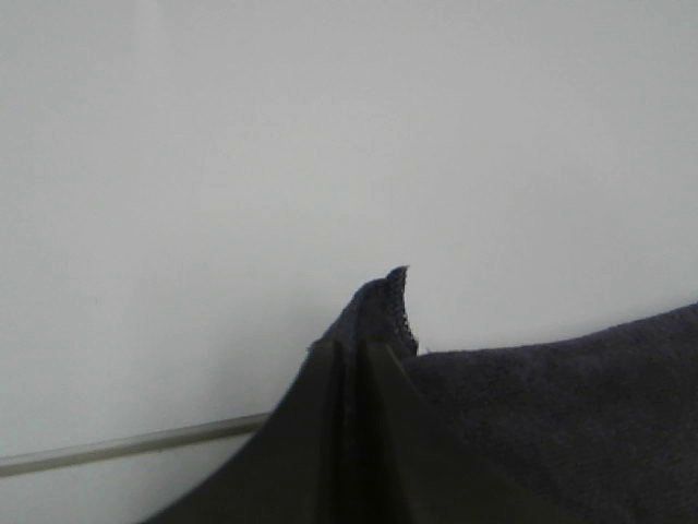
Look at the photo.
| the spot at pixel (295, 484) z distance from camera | 66 millimetres |
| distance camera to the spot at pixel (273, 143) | 241 millimetres |
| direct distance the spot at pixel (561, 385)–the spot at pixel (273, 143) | 151 millimetres |
